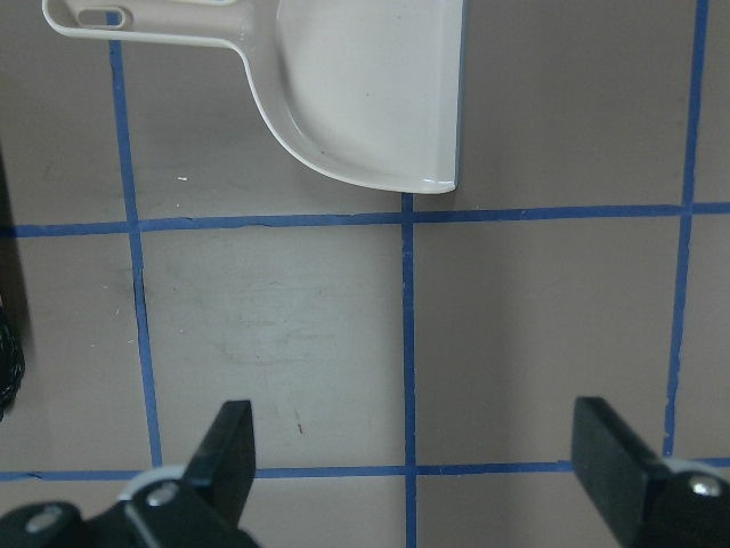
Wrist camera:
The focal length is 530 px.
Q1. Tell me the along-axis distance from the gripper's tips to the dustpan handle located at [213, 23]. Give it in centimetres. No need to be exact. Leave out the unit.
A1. 25

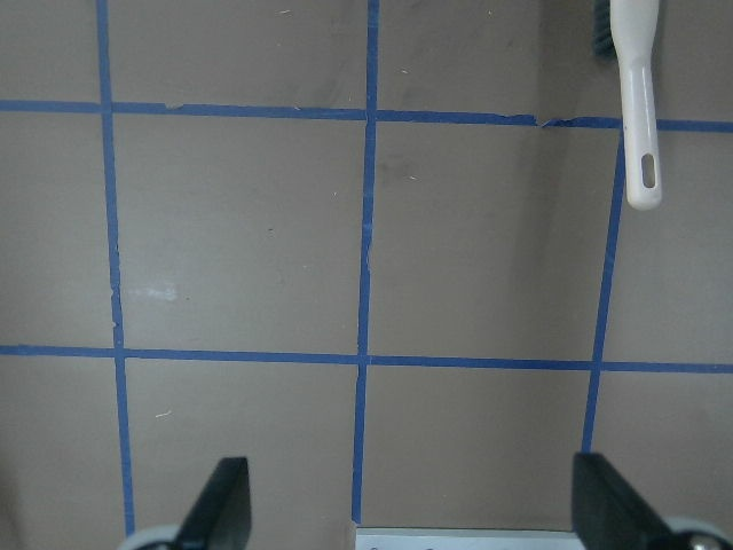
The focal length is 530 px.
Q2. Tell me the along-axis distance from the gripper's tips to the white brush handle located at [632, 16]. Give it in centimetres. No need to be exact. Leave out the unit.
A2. 29

